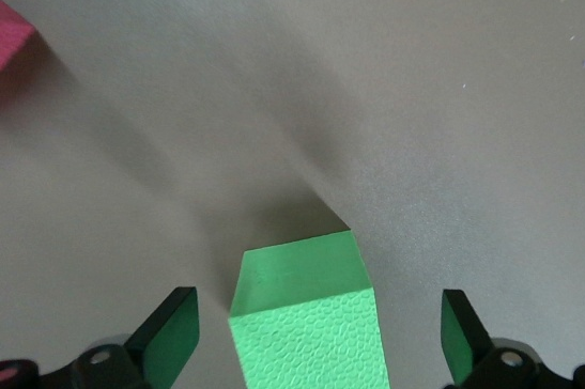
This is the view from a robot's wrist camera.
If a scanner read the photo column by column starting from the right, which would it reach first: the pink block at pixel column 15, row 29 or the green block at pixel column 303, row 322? the green block
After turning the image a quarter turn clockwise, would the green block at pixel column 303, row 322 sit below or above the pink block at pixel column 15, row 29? below
